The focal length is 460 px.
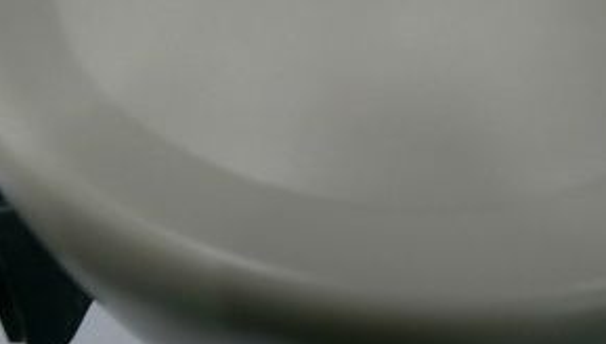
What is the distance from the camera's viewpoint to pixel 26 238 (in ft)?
0.254

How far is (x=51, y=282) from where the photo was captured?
0.082 m

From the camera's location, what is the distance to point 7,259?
77mm

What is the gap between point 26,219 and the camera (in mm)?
75

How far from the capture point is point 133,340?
0.619 ft
